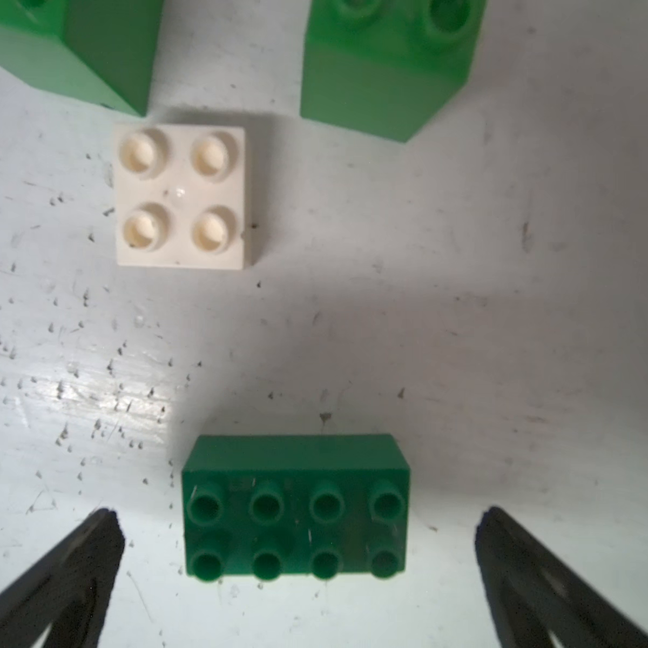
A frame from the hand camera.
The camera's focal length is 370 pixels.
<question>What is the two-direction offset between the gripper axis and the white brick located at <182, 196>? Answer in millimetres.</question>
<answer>The sideways and vertical offset from the gripper's axis to the white brick located at <182, 196> is 29 millimetres left and 73 millimetres up.</answer>
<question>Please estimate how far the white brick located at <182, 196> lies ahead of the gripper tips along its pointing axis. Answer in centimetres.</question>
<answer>Something like 2.9 centimetres.</answer>
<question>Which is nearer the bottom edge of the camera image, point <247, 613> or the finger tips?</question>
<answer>Point <247, 613> is closer to the bottom edge than the finger tips.</answer>
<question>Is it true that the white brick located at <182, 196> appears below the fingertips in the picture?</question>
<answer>No.</answer>
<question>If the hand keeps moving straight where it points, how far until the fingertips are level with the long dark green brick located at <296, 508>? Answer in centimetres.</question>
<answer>The long dark green brick located at <296, 508> is 0.6 centimetres ahead.</answer>
